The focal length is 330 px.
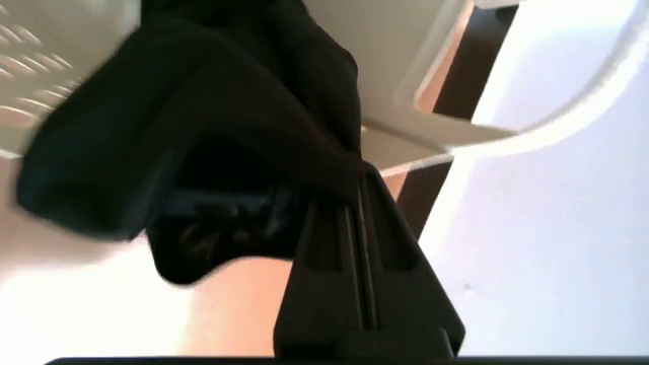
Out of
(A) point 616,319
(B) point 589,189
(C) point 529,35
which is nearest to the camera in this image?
(A) point 616,319

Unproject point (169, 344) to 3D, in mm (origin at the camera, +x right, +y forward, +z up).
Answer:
(-259, 553, -272)

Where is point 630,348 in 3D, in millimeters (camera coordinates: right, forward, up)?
(314, 337, -169)

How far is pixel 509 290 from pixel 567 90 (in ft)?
0.920

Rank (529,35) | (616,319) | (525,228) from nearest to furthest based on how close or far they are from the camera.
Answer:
(616,319) < (525,228) < (529,35)

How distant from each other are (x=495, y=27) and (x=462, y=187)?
0.890 ft

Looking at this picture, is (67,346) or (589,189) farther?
(67,346)

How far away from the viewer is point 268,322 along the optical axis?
2.034ft

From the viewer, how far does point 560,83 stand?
0.449m

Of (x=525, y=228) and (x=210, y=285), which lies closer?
(x=525, y=228)

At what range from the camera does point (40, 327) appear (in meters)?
0.463

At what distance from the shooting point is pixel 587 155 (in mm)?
403

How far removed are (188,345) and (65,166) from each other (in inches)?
21.12

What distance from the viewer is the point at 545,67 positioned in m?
0.472

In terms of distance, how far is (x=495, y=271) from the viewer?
0.473m

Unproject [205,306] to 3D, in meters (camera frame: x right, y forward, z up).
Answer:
(-0.201, 0.562, -0.211)

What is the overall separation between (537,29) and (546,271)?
35.2cm

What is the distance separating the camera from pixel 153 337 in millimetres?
539

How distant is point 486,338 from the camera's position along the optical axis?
46.4 centimetres

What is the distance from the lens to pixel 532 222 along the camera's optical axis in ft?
1.455

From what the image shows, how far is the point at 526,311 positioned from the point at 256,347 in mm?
466

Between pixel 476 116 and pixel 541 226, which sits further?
pixel 476 116

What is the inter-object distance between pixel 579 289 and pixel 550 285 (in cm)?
3.2
